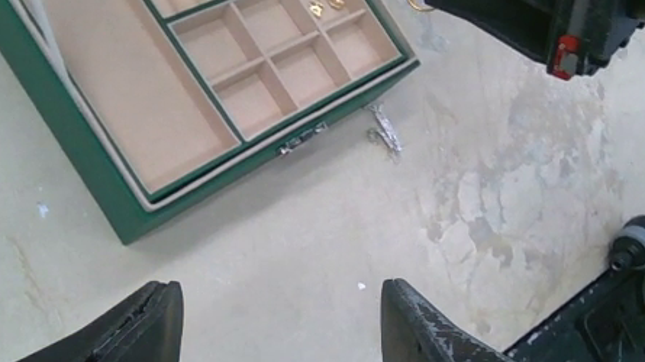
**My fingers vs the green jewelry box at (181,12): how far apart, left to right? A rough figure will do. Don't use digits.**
Sixty-nine millimetres left

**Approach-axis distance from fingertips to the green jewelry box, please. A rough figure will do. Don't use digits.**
Two hundred forty-one millimetres

